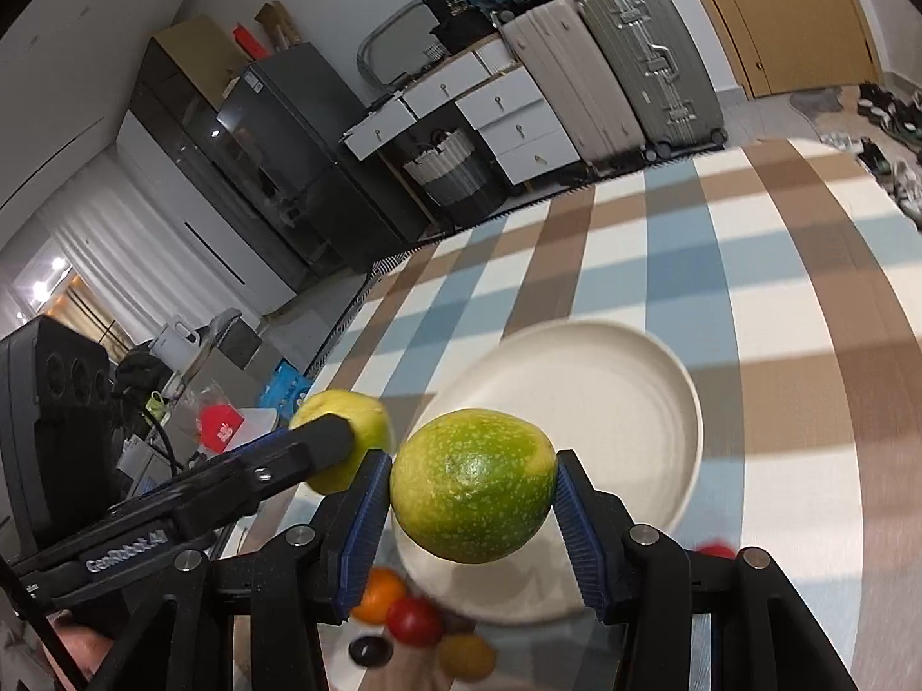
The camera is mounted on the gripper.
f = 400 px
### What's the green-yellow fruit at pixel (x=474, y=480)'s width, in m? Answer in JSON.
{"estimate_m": 0.047}

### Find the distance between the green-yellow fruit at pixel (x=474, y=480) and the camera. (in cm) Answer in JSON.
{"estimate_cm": 10.2}

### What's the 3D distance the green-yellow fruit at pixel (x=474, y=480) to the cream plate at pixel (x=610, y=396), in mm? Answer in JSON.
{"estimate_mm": 163}

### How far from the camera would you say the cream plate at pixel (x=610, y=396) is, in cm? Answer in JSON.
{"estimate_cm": 23.9}

